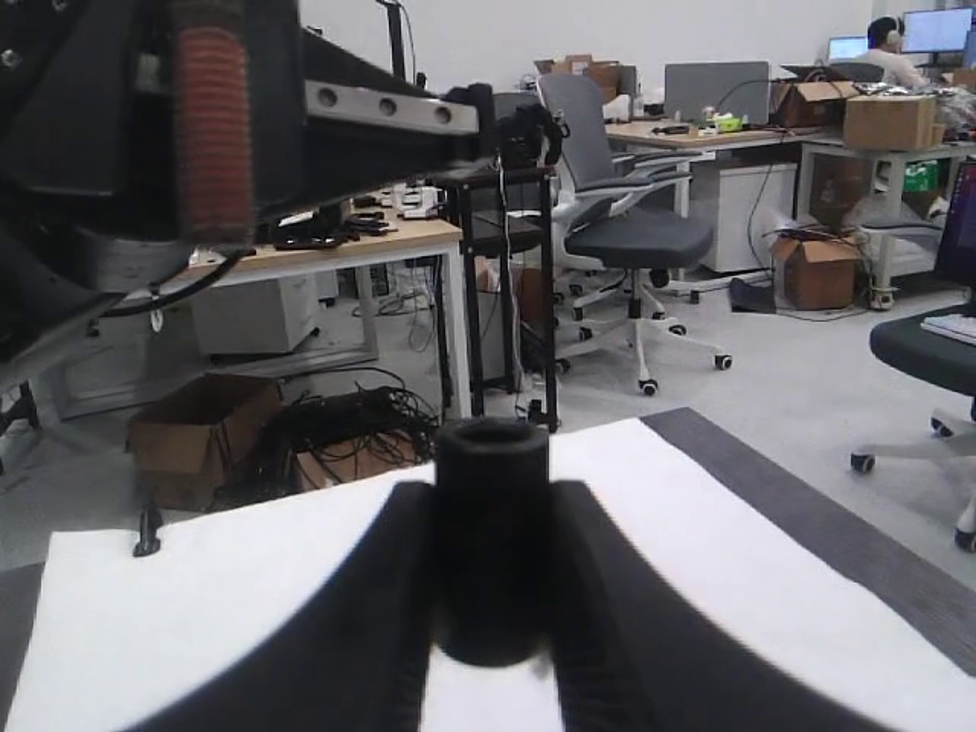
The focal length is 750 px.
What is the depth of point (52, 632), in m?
0.594
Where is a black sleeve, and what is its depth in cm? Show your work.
Position in the image: (491, 532)
Edges: (492, 417), (492, 667)
Span in pixels = 667 - 417 = 250 px
Real span ~ 3.5 cm
Depth = focal length * real span / span in pixels = 750 * 3.5 / 250 = 10.5 cm
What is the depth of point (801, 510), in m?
0.694
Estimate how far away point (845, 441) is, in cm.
226.1
